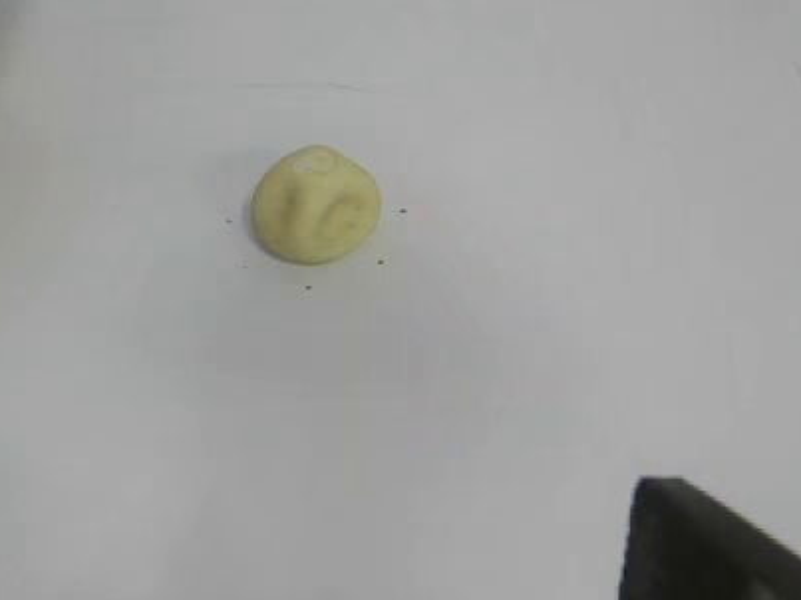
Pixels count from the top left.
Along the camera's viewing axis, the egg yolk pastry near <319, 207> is 47.0 cm out.
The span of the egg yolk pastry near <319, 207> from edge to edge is 6.1 cm.
